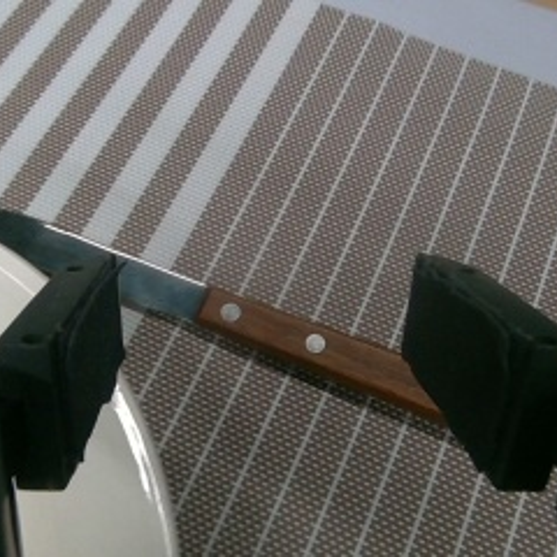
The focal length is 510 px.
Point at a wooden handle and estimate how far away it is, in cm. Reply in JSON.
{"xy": [335, 353], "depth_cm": 15.3}
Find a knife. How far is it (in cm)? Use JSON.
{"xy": [370, 367], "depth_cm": 15.1}
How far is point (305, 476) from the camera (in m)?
0.152
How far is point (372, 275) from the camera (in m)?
0.171
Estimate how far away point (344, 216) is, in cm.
17.7
